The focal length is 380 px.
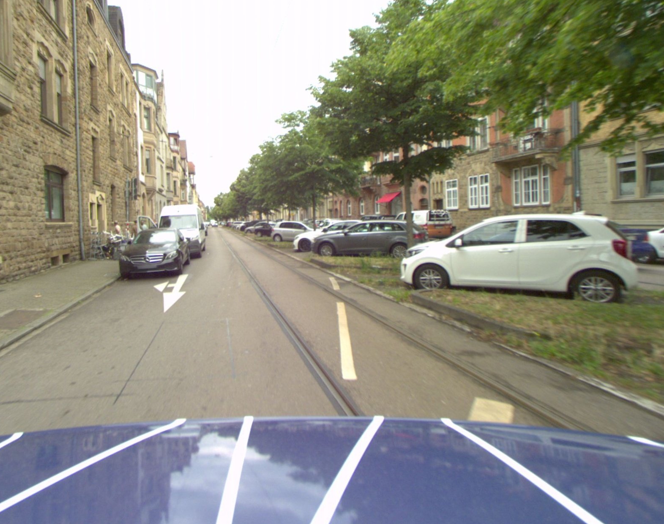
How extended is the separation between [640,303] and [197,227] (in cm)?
1438

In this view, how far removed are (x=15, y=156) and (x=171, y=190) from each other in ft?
121

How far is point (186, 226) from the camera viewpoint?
17.6m

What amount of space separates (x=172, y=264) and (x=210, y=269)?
2.70m

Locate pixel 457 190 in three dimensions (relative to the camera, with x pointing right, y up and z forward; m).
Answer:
(8.09, 4.99, 28.27)

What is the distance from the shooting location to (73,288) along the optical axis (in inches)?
358

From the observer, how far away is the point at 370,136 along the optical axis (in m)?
10.4

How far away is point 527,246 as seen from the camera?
747 cm

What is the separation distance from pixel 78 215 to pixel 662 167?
22.5 m

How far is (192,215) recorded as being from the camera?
16.9 meters

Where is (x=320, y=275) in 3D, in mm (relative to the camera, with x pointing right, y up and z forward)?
(-474, -370, 11698)

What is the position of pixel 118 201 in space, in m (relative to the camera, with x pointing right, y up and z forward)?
(-11.68, 3.23, 18.92)

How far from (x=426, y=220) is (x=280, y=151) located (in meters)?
9.86

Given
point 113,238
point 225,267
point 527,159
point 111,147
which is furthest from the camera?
point 527,159

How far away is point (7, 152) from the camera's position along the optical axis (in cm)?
833

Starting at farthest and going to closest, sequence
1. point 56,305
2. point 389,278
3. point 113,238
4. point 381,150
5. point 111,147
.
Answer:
point 111,147 → point 113,238 → point 381,150 → point 389,278 → point 56,305

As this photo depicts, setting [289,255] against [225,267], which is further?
[289,255]

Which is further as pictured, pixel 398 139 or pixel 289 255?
pixel 289 255

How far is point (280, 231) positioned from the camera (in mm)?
24748

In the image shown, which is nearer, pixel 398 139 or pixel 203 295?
pixel 203 295

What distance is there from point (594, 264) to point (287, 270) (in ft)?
26.6

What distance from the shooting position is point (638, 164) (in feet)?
58.2

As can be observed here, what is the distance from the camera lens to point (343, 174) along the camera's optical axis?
20.4 metres
